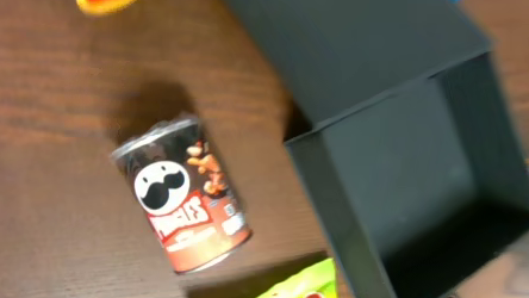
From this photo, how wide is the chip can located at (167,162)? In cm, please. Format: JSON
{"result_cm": 6.3}
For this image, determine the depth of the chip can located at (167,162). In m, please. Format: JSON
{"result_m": 0.268}
